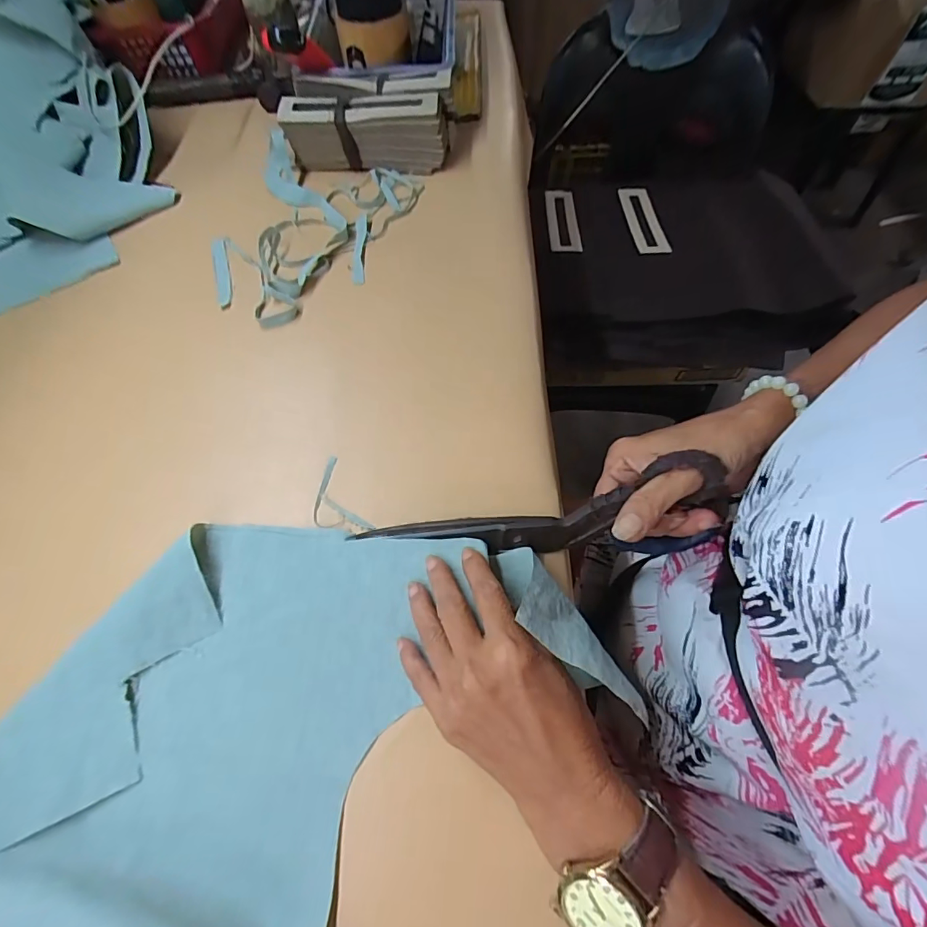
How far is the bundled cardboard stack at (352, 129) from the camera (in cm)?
48.0
